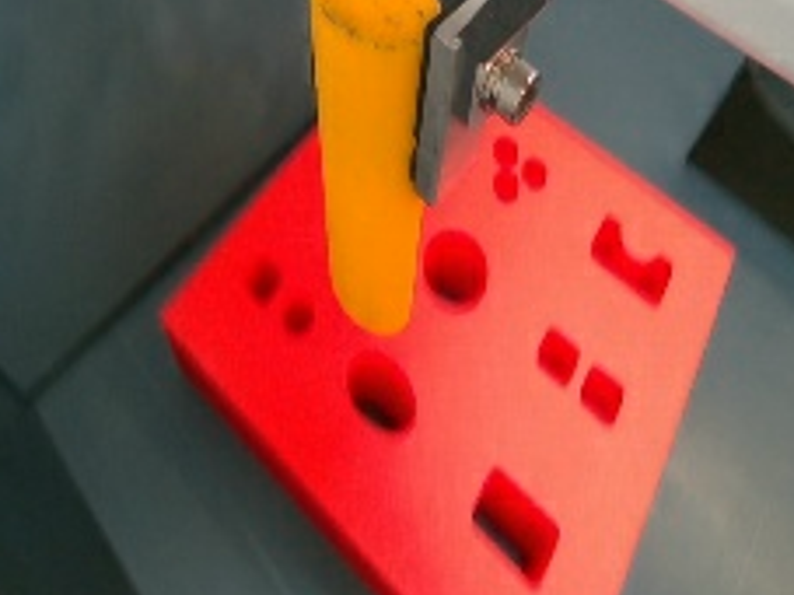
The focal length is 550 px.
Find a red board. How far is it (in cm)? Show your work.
Pixel: (491, 467)
Edge pixels: (337, 536), (632, 176)
Size in pixels = √((632 − 337)² + (536 − 176)²) = 465 px
Actual size ≈ 23.5 cm
Depth = focal length × actual size / size in pixels = 550 × 23.5 / 465 = 27.8 cm
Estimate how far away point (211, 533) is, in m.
0.29
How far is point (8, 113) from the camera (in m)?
0.30
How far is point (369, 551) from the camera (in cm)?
24.1
